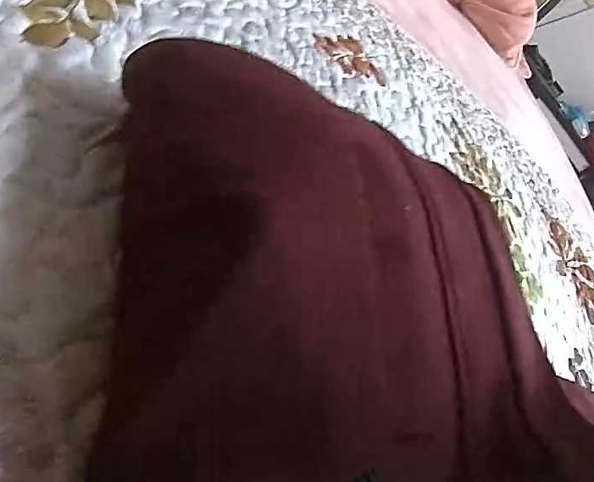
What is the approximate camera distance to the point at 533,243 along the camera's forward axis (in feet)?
1.747

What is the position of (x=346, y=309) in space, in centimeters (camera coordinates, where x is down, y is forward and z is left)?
(1.8, 14.4, -1.4)

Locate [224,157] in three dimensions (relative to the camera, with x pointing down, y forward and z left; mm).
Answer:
(-26, 157, 21)

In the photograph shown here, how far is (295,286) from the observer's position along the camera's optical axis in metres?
0.137

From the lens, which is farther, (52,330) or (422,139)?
(422,139)

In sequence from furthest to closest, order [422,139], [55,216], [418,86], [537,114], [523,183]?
[537,114] > [523,183] > [418,86] > [422,139] > [55,216]

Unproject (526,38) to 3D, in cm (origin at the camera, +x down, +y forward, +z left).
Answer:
(-60.7, 135.1, -70.4)

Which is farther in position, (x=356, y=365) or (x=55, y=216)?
(x=55, y=216)

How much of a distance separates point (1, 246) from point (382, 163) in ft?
0.455

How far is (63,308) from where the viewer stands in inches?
5.84

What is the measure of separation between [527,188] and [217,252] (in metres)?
0.622

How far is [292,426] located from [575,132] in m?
2.250

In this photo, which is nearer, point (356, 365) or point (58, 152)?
point (356, 365)

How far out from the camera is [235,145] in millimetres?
161

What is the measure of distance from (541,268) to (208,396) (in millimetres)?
488

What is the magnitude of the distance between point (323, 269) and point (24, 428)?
0.307ft

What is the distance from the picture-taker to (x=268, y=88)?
18.5 cm

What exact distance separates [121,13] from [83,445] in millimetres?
225

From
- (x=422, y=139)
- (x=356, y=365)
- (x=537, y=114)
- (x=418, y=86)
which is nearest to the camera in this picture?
(x=356, y=365)

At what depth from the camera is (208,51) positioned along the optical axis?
188 mm

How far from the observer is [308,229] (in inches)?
5.92

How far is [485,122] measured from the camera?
66.0 centimetres

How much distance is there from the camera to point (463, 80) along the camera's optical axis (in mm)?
742
